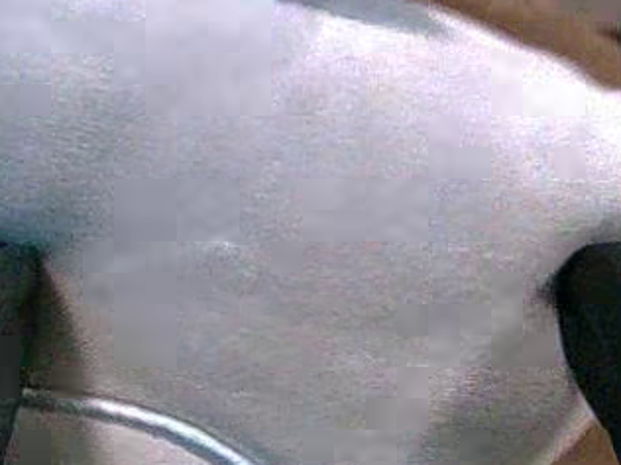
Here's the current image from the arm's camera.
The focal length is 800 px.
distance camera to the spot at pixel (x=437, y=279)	10.3 cm
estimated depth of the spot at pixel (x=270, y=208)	9.6 cm
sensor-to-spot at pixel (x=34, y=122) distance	8.9 cm
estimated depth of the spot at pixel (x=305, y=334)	10.3 cm
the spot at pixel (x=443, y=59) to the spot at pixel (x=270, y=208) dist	2.9 cm
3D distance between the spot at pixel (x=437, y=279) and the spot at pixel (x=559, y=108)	2.7 cm
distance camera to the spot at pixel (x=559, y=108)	10.3 cm
